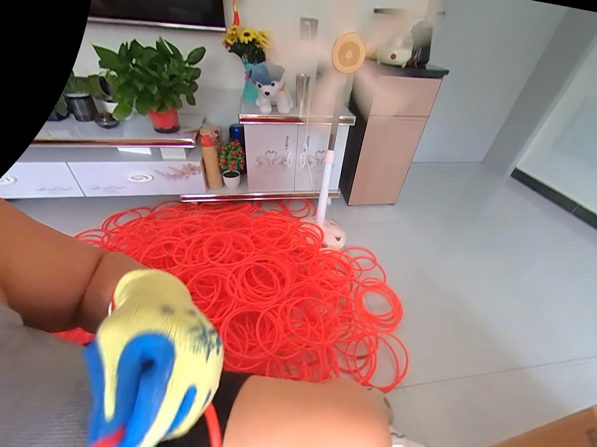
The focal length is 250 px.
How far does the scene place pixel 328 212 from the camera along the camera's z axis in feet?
4.976

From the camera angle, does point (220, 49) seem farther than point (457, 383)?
Yes

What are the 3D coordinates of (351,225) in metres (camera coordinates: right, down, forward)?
(0.310, 0.010, 1.487)

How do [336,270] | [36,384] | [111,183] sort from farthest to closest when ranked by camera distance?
[111,183], [336,270], [36,384]

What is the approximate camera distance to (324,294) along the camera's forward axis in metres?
0.932

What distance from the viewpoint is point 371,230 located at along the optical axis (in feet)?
4.802

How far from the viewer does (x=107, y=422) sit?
0.146 m

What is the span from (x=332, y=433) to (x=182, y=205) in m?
1.333

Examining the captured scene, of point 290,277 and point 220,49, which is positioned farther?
point 220,49

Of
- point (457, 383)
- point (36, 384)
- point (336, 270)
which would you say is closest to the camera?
point (36, 384)

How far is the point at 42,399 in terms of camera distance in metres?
0.183

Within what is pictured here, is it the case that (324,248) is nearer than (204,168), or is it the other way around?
(324,248)

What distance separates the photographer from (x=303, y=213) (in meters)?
1.458

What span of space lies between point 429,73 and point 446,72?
19.4cm

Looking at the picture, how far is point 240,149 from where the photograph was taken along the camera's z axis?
1.262 meters

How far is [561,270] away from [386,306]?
135.5 centimetres

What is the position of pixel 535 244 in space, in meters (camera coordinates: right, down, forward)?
(1.536, 0.137, 1.642)

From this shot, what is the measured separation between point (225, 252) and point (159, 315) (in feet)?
2.657

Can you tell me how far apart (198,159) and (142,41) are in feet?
1.712

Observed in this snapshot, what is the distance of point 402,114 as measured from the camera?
1.151 metres

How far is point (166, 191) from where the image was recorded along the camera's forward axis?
1274mm

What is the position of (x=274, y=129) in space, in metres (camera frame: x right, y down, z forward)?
(-0.112, -0.440, 1.181)

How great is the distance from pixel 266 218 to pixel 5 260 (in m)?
0.926
